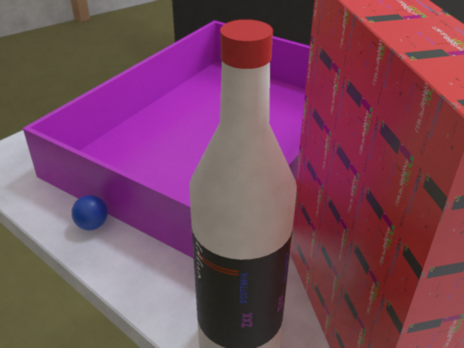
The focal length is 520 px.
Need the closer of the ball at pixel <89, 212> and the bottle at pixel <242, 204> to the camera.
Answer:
When the ball at pixel <89, 212> and the bottle at pixel <242, 204> are compared by distance to the camera, the closer is the bottle.
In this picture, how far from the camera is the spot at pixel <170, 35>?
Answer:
The depth of the spot at pixel <170, 35> is 272.0 cm.
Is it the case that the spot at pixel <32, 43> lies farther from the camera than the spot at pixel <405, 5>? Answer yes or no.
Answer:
yes
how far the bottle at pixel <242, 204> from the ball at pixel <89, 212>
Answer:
Measured in 3D, the distance from the bottle at pixel <242, 204> to the ball at pixel <89, 212> is 28.6 cm.
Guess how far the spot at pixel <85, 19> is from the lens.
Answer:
From where the picture was taken, the spot at pixel <85, 19> is about 285.8 cm away.
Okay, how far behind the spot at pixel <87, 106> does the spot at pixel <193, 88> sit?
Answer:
Along the viewing axis, the spot at pixel <193, 88> lies beyond the spot at pixel <87, 106> by 15.2 cm.
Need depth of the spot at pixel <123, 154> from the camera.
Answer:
The camera depth at the spot at pixel <123, 154> is 70.6 cm.
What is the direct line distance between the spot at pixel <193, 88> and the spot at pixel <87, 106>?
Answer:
The spot at pixel <193, 88> and the spot at pixel <87, 106> are 20.7 cm apart.
